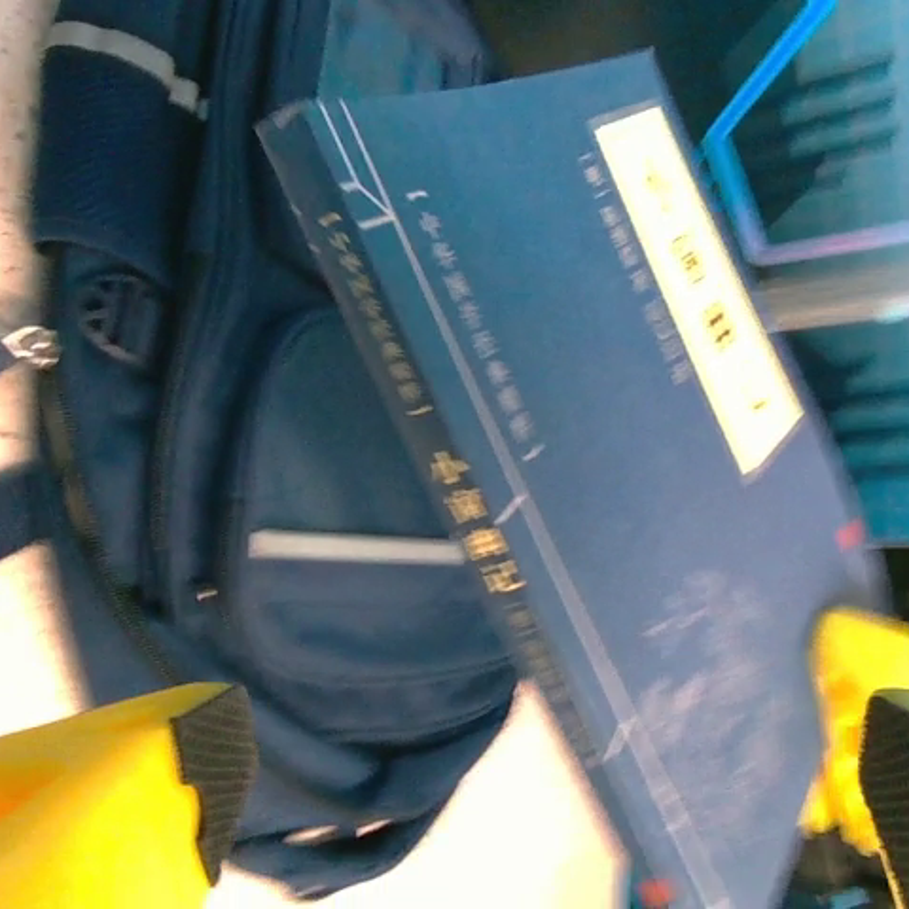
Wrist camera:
The fingertips would come level with the pale yellow rectangular label located at [682, 285] after a forward move of 11.2 centimeters.
The fingertips would come level with the thin blue paperback book located at [578, 436] after a forward move of 6.2 centimeters.
Aiming the tool tip at the thin blue paperback book located at [578, 436] without moving forward requires 0.5 centimeters to the right and 1.0 centimeters up.
Measured sideways from the fingers, the position of the pale yellow rectangular label located at [682, 285] is 3.2 centimeters to the right.
